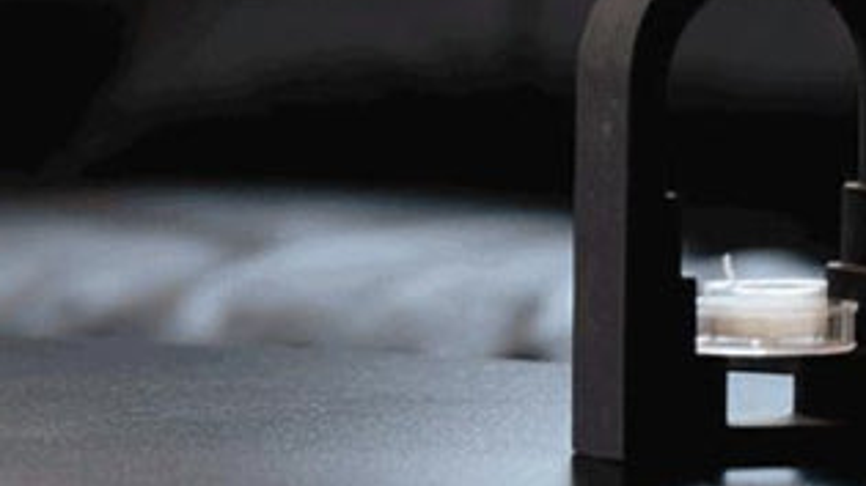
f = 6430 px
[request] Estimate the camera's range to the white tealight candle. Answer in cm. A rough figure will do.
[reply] Approximately 177 cm
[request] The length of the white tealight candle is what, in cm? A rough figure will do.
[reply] Approximately 4 cm
